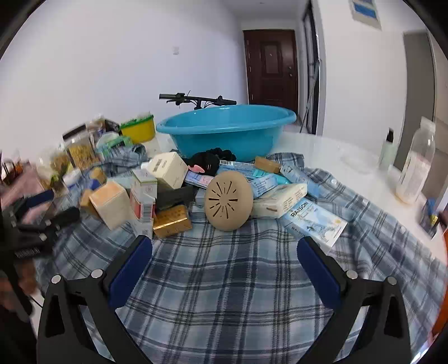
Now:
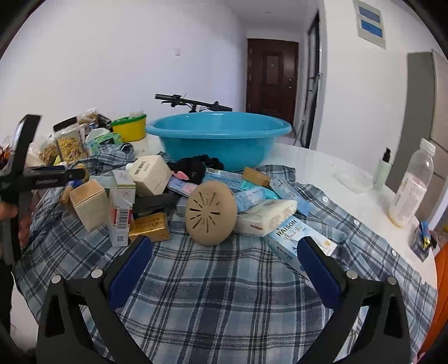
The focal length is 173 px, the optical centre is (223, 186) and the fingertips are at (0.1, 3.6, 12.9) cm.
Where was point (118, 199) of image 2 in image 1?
[141, 195]
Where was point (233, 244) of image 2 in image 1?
[251, 228]
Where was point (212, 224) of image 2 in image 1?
[232, 211]
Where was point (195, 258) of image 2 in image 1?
[217, 244]
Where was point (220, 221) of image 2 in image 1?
[238, 207]
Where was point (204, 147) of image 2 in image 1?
[216, 141]
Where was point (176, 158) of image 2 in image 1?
[189, 154]
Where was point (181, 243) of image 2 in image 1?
[203, 232]
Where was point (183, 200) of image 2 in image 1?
[201, 191]
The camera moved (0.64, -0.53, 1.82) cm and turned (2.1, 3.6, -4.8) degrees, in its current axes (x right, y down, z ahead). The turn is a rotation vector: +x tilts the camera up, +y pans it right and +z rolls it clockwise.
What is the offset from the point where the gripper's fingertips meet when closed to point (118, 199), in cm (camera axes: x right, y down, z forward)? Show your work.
In image 1: (141, 195)
Lens distortion: too large to triangulate
Estimated depth ~ 17.1 cm
Right of the camera ~ -12.0 cm
Down from the camera ~ 1.4 cm
From the fingertips = (right, down, depth) - fingertips = (-12.0, 1.4, 17.1) - (0.1, 3.6, 12.9) = (-12.1, -2.2, 4.2) cm
If I closed now, would that point be between the fingertips? no
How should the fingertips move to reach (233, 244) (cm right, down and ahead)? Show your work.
In image 1: (251, 228)
Lens distortion: small
Without the rotation = (251, 228) rotated by (-2.1, -3.6, 4.8) degrees = (236, 236)
Shift in y = 236 - 244 = -8 px, too small to triangulate
Estimated depth ~ 20.4 cm
Right of the camera ~ 1.2 cm
Down from the camera ~ 7.1 cm
From the fingertips = (right, down, depth) - fingertips = (1.2, 7.1, 20.4) - (0.1, 3.6, 12.9) = (1.1, 3.5, 7.5) cm
If I closed now, would that point be between the fingertips? no
